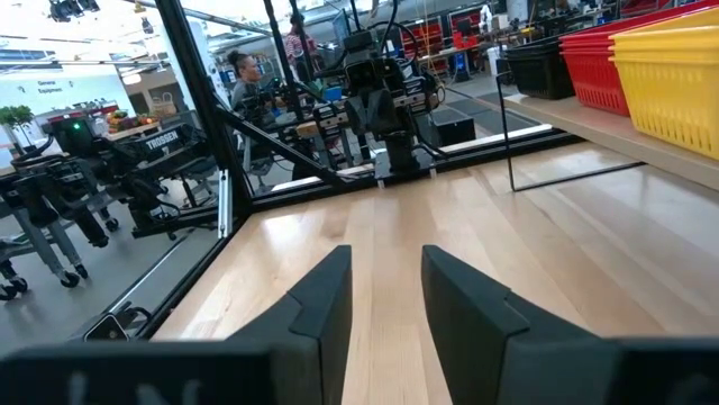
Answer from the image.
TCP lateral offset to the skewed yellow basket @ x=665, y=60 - right: 17.8 cm
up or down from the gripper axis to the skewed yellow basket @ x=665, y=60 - up
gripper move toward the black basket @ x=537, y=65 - right: 20.5 cm / up: 5.6 cm / forward: 37.7 cm
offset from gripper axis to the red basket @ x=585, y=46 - right: 19.0 cm / up: 7.2 cm
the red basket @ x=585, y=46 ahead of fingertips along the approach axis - 25.4 cm
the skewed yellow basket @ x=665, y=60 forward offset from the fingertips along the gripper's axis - 14.5 cm
